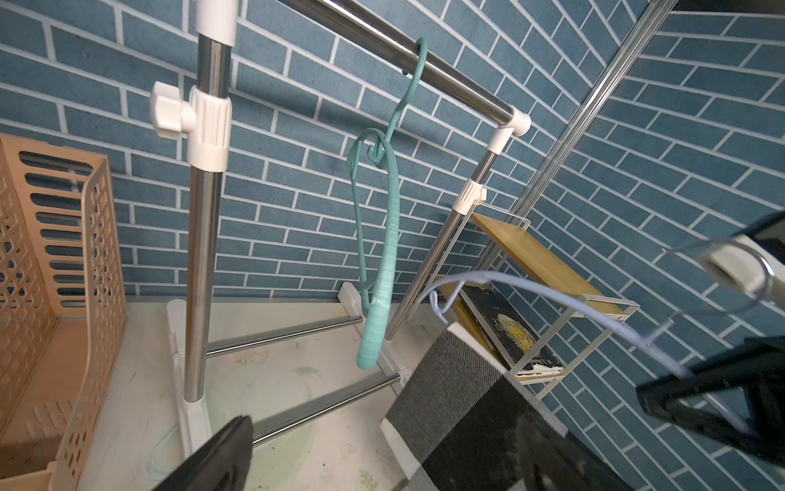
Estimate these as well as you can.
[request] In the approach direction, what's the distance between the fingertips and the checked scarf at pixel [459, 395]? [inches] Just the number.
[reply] 6.2
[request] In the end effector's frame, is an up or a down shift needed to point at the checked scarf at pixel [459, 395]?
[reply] down
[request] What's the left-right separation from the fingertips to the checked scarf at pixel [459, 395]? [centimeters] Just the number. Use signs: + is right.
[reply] 8.7
